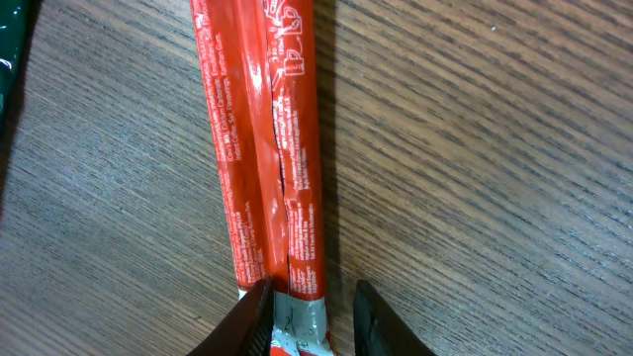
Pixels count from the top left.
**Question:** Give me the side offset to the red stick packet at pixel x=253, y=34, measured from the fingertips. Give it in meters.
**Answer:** 0.014 meters to the left, more or less.

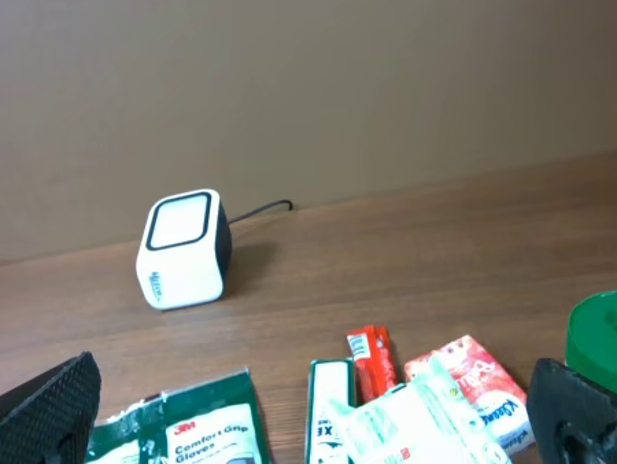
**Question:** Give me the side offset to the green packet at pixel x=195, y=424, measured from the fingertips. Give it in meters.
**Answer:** 0.085 meters to the left, more or less.

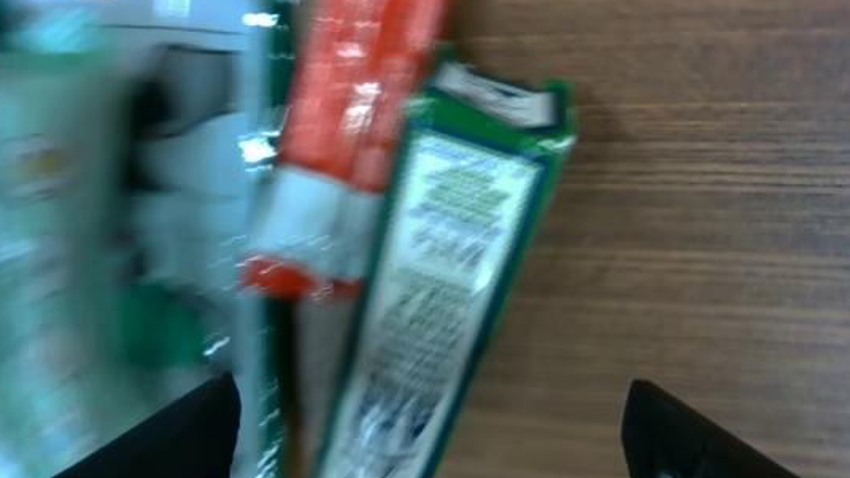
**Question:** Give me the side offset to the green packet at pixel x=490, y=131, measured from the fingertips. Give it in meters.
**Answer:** 0.011 meters to the right, more or less.

